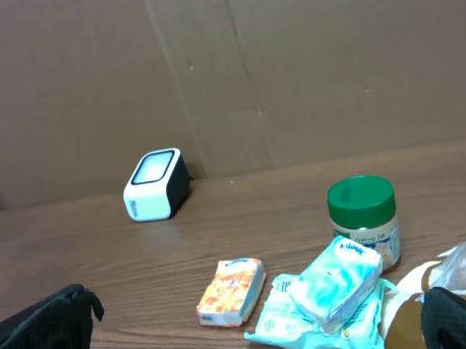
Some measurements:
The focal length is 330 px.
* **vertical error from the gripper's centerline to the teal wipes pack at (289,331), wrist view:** 16.2cm down
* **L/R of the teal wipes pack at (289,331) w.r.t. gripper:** right
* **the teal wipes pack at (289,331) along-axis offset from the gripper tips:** 13.1cm
